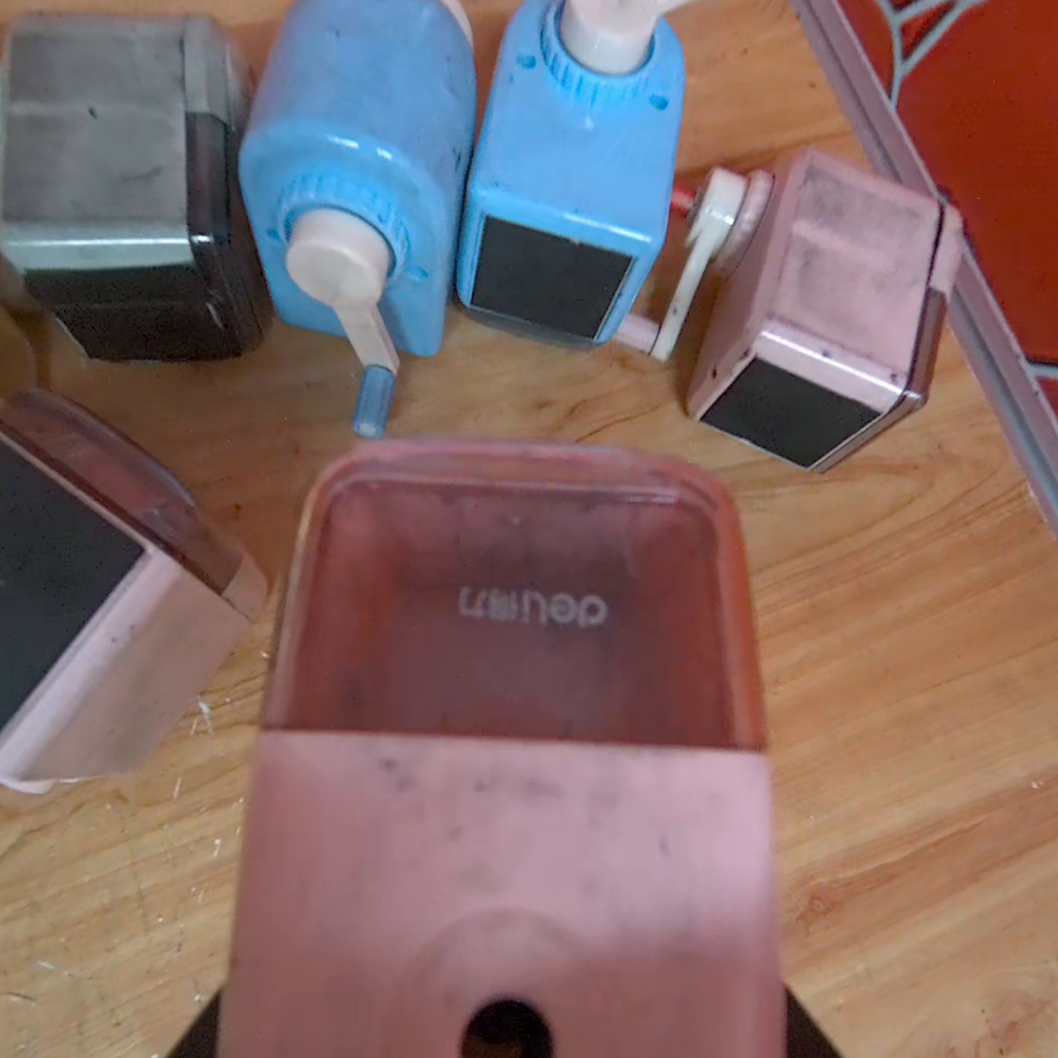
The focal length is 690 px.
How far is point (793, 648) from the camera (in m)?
0.237
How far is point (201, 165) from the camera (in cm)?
18.5
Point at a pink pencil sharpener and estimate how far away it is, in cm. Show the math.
Location: (588, 730)
Endpoints: (246, 822), (771, 822)
Apparent size = 771 - 246 = 525 px
Physical size ≈ 4.8 cm
Distance from the camera = focal length · physical size / apparent size = 690 · 4.8 / 525 = 6.3 cm
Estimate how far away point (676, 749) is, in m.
0.065
